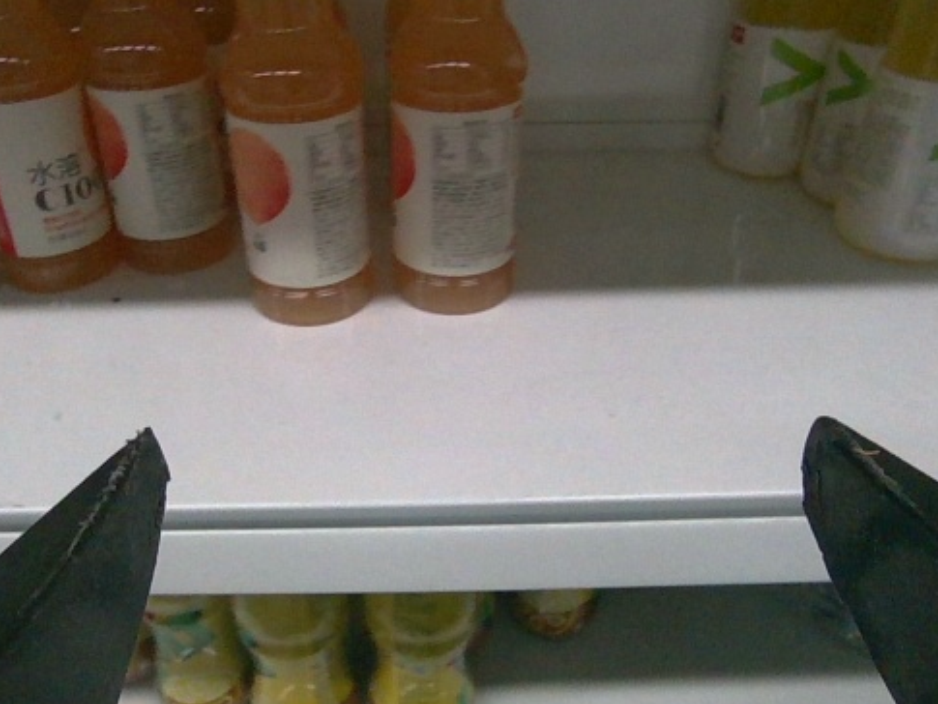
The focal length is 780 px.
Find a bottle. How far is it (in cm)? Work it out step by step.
Pixel: (459, 58)
Opposite edges: (393, 90), (521, 90)
Span in pixels = 521 - 393 = 128 px
Actual span ≈ 5.8 cm
Depth = focal length · actual span / span in pixels = 780 · 5.8 / 128 = 35.3 cm
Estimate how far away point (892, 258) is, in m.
0.43
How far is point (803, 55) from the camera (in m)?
0.48
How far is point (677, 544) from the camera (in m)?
0.29
